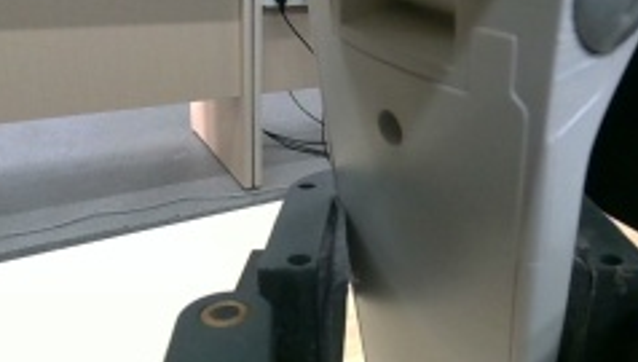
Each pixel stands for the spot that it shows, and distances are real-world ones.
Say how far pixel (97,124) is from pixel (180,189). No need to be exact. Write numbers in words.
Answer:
Sixty-four centimetres.
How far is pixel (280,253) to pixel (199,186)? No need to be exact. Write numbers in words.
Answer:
One hundred ninety-one centimetres.
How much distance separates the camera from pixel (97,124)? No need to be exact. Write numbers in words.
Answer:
Two hundred thirty-six centimetres.
